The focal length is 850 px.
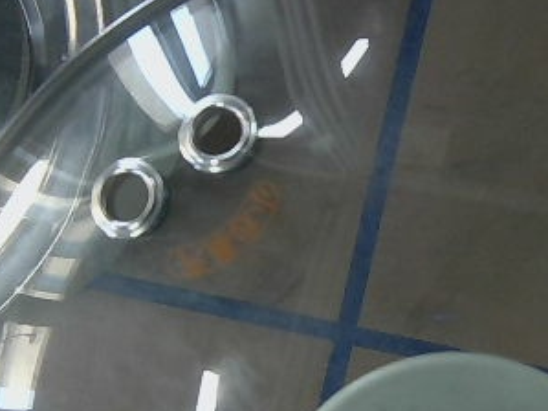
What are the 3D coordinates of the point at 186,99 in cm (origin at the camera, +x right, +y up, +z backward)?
(-2.3, 2.8, -23.1)

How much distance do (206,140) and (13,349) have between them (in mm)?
75

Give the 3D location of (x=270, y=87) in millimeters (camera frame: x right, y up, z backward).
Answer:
(-1, 32, -235)

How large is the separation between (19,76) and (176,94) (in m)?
0.176

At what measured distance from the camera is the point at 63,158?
0.751 ft

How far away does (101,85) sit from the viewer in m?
0.224

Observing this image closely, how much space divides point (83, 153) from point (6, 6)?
0.580ft

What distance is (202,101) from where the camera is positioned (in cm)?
23.2

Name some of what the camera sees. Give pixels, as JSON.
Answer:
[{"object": "lid", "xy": [534, 206]}]

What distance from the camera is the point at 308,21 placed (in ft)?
0.740

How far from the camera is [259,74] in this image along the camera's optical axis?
23.2 cm

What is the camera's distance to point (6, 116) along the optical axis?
0.385 meters

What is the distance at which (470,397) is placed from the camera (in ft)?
0.500

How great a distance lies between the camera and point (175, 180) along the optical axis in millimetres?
241
